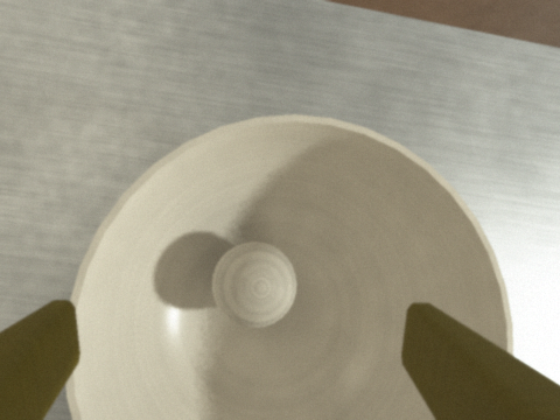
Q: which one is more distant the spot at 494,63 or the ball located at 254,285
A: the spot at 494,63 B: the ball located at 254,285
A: A
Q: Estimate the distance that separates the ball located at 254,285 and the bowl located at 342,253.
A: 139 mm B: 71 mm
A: B
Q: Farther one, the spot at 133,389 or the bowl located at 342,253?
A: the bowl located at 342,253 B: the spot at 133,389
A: A
